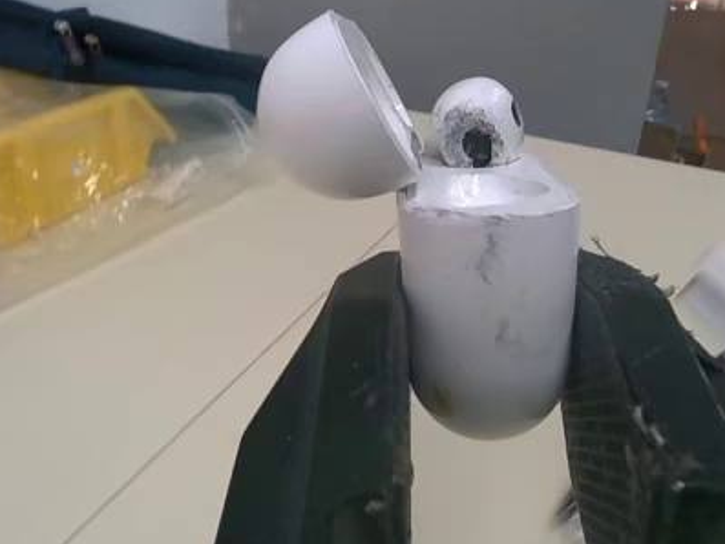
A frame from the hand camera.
the spot at pixel (346, 94) z-depth (millimeters): 76
camera-to-spot at pixel (676, 375) distance (millimeters): 64
the white earbud case at (486, 329) depth from viewpoint (millimeters): 76
distance camera to the spot at pixel (28, 159) (millimeters): 480
Euclidean distance the spot at pixel (28, 159) to the white earbud case at (486, 329) (millimeters): 471
